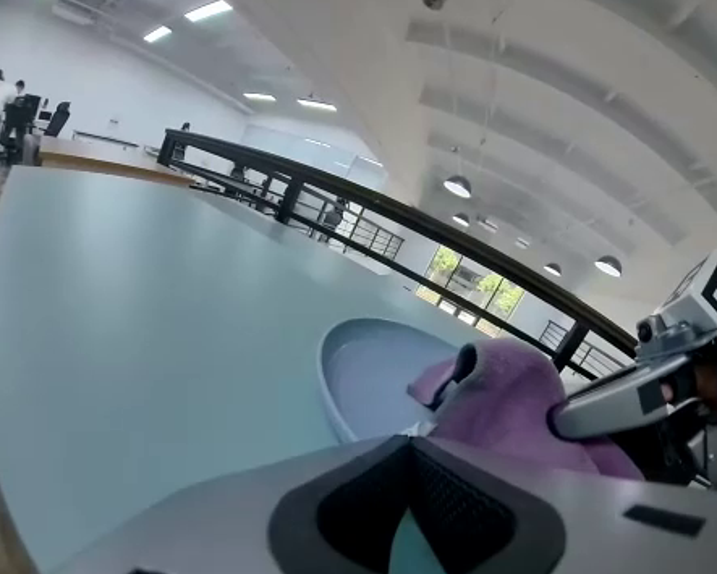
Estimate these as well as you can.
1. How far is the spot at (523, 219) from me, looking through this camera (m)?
Roughly 5.397 m.
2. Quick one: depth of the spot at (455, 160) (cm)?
About 539.8 cm.
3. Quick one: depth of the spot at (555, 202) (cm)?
Roughly 420.7 cm.
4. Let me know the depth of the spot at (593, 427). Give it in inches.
Somewhere near 3.3 in.
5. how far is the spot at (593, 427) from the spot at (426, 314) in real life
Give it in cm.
Around 51.0 cm.
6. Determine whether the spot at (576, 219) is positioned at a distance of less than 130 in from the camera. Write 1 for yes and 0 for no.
0
